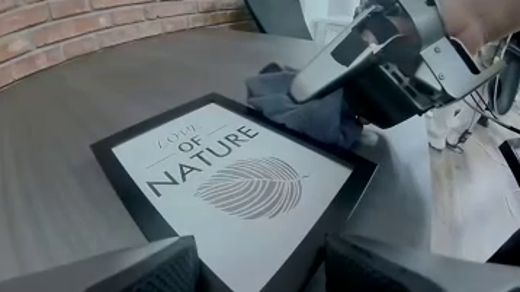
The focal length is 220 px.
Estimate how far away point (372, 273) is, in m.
0.058
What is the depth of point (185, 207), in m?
0.139
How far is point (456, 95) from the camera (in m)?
0.135
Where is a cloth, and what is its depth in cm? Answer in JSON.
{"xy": [324, 119], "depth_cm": 18.0}
